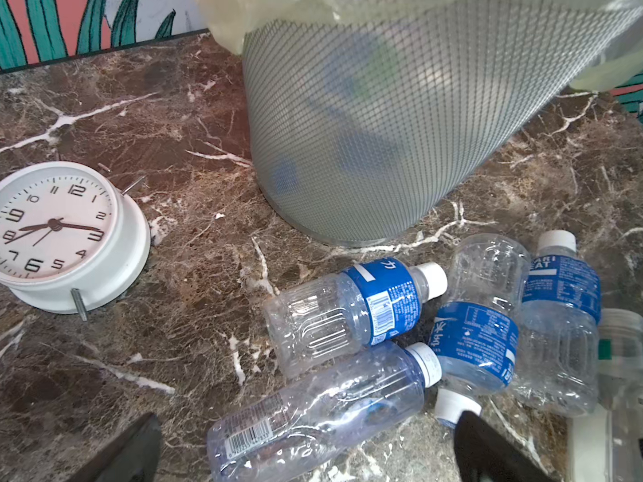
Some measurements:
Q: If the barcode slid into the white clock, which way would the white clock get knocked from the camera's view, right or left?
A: Left.
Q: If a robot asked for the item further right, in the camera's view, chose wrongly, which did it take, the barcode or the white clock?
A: The white clock.
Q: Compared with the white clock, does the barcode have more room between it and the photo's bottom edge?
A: No.
